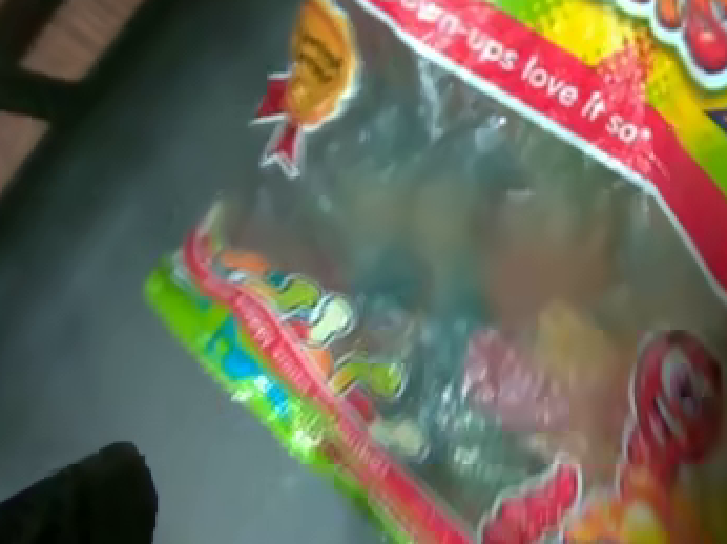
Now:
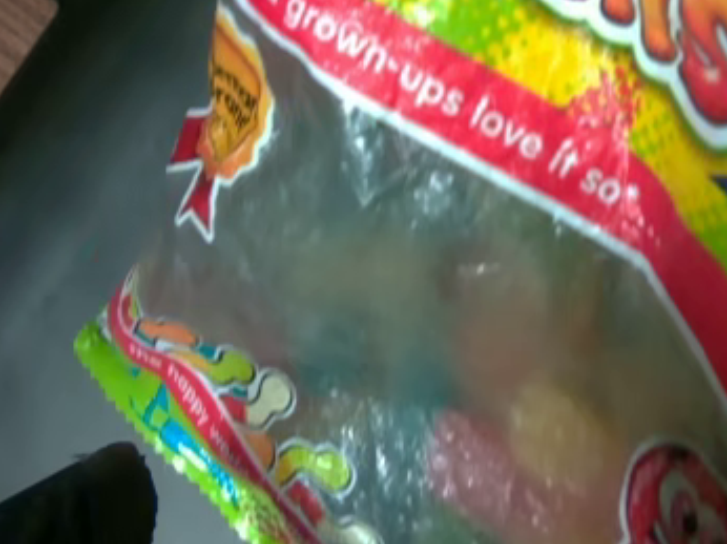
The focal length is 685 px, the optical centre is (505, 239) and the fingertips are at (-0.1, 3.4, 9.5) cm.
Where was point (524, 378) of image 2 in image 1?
[551, 293]
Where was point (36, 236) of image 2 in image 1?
[114, 192]
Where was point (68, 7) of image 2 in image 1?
out of view
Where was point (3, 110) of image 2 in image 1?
[95, 75]
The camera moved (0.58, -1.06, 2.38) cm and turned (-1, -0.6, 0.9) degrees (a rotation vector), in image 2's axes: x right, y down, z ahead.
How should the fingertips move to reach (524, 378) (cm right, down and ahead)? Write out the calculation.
Match in image 1: (551, 293)
Lens distortion: small
Without the rotation = (551, 293) rotated by (1, 0.6, -0.9) degrees = (559, 280)
Disparity in y = 280 − 378 = -98 px
Pixels from centre = 280 − 239 = 41 px
Depth = (focal length × move down − pixels from centre × move ahead) / disparity = (685 × (-1.06) − 41 × 2.38) / (-98) = (-726.1 − 97.58) / (-98) = -823.68 / (-98) = 8.4 cm
Right of the camera = (x − centre x) × depth / focal length = (524 − 505) × 8.4 / 685 = 0.2 cm
Down from the camera = (y − centre y) × depth / focal length = (378 − 239) × 8.4 / 685 = 1.7 cm
From the fingertips = (right, down, depth) − fingertips = (0.2, 1.7, 8.4) − (-0.1, 3.4, 9.5) = (0.3, -1.7, -1.1) cm
Is that point where the fingertips would close? no
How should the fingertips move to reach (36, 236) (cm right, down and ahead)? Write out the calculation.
Match in image 1: (114, 192)
Lens distortion: small
Without the rotation = (114, 192) rotated by (1, 0.6, -0.9) degrees = (122, 186)
Disparity in x = 122 − 36 = 86 px
Pixels from centre = 122 − 505 = -383 px
Depth = (focal length × move right − pixels from centre × move ahead) / disparity = (685 × 0.58 − (-383) × 2.38) / 86 = (397.3 − (-911.54)) / 86 = 1308.84 / 86 = 15.2 cm
Right of the camera = (x − centre x) × depth / focal length = (36 − 505) × 15.2 / 685 = -10.4 cm
Down from the camera = (y − centre y) × depth / focal length = (236 − 239) × 15.2 / 685 = -0.1 cm
From the fingertips = (right, down, depth) − fingertips = (-10.4, -0.1, 15.2) − (-0.1, 3.4, 9.5) = (-10.3, -3.5, 5.7) cm
Is that point where the fingertips would close? no
